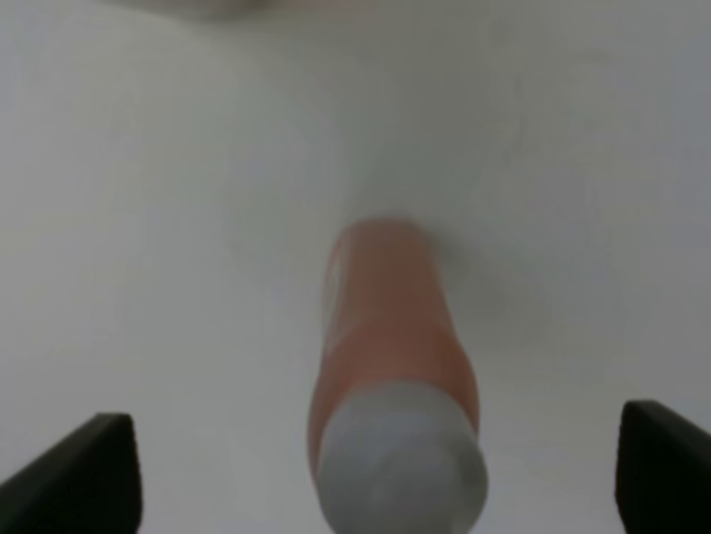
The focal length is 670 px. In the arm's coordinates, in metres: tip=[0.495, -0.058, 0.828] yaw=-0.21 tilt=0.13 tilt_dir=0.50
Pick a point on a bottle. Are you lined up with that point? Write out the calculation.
Bottle: at (390, 335)
Where the gripper would land: (381, 443)
Error right in the image ≈ 0.003 m
Error up in the image ≈ 0.016 m
Image right, in the arm's axes = (cos(yaw), sin(yaw)) = (cos(-0.21), sin(-0.21)) = (0.978, -0.208)
Image up, in the arm's axes = (-sin(yaw), cos(yaw)) = (0.208, 0.978)
Move = error right × image right + error up × image up = 0.003 × (0.978, -0.208) + 0.016 × (0.208, 0.978) = (0.006, 0.015) m
New position = tip + move = (0.495, -0.058) + (0.006, 0.015) = (0.501, -0.043) m
Length of the move = √(0.006² + 0.015²) = 0.016 m
Lined up (within 0.02 m)? 0.016 < 0.02, so yes
